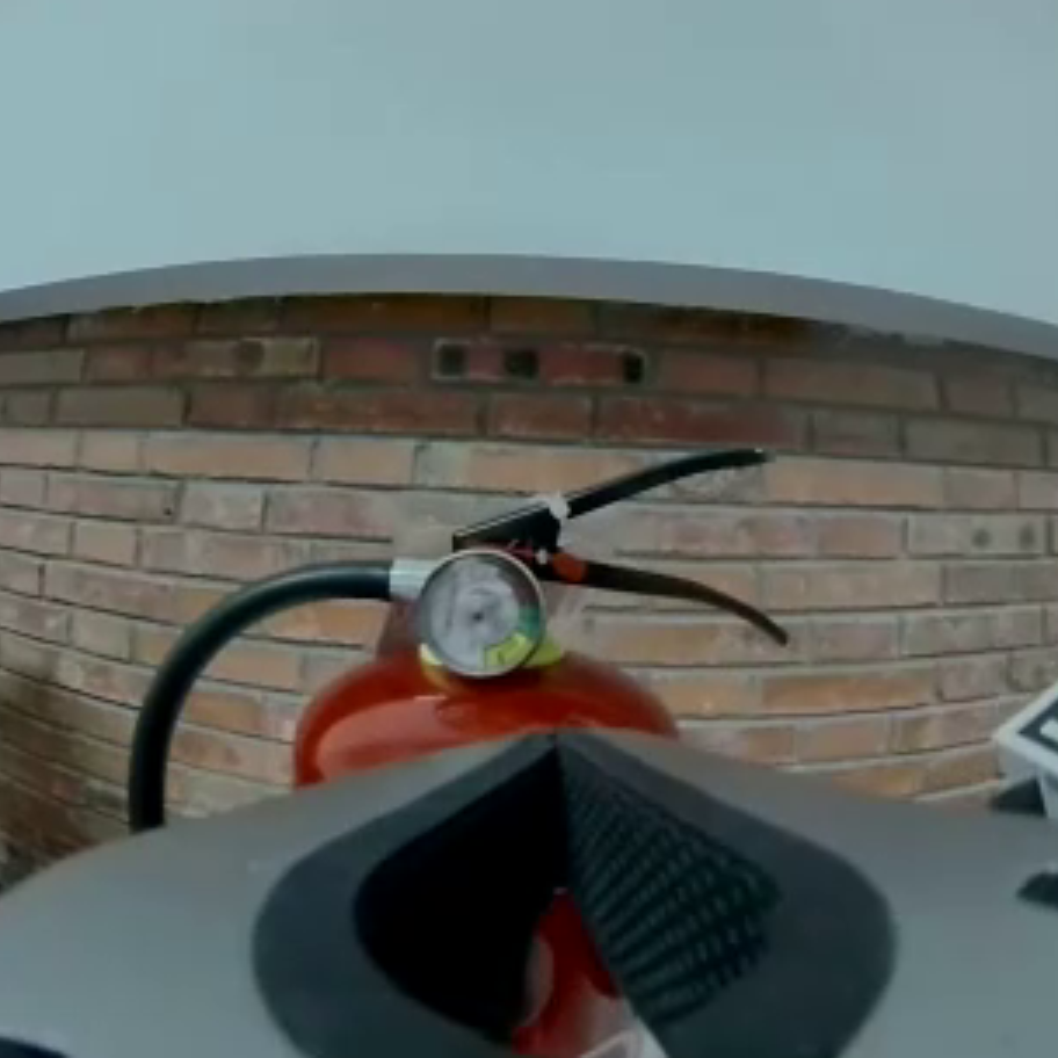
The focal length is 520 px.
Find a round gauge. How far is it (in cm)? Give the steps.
Position in the image: (478, 614)
Edge pixels: (482, 551), (482, 676)
Size in the image = 676 - 551 = 125 px
Actual size ≈ 3.7 cm
Distance = focal length × actual size / size in the image = 520 × 3.7 / 125 = 15.4 cm
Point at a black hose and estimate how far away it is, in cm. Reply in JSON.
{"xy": [287, 589], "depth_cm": 16.4}
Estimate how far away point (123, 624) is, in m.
0.539
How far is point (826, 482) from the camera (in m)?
0.551
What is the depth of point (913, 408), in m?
0.557
